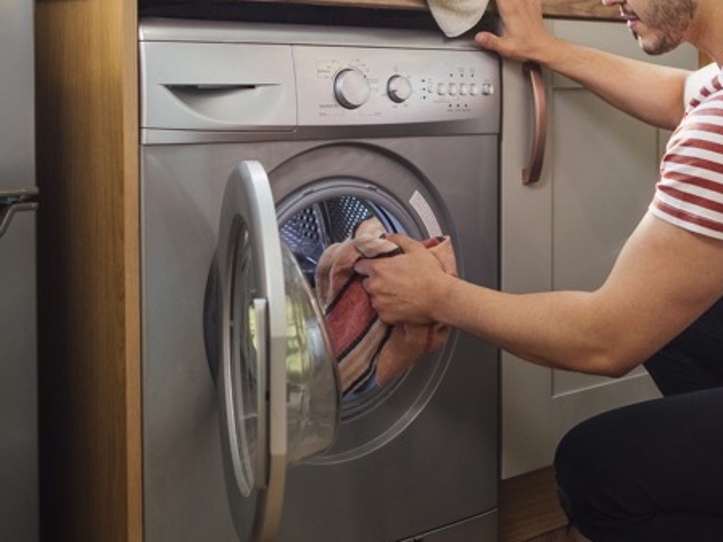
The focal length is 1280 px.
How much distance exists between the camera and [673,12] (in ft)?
5.35

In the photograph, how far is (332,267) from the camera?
1608mm

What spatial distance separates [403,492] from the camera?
1942 millimetres

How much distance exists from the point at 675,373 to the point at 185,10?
902 millimetres

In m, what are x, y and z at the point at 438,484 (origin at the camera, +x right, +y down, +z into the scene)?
(0.12, 0.32, 1.99)

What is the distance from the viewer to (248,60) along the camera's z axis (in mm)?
1682

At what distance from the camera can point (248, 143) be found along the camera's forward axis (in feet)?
5.58

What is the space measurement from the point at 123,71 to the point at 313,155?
29 cm

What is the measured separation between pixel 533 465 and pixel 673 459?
598 millimetres

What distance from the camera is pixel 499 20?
6.50ft

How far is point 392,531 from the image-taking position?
1940 millimetres

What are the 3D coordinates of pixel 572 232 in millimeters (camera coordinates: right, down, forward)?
(355, -63, 2154)

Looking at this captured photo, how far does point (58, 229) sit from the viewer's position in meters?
1.78

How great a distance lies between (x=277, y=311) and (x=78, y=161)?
53cm

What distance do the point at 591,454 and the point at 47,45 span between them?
89cm

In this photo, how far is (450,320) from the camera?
1.56 meters

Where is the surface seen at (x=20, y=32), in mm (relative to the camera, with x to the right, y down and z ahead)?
(-384, -275, 1533)

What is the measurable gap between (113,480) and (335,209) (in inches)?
17.8
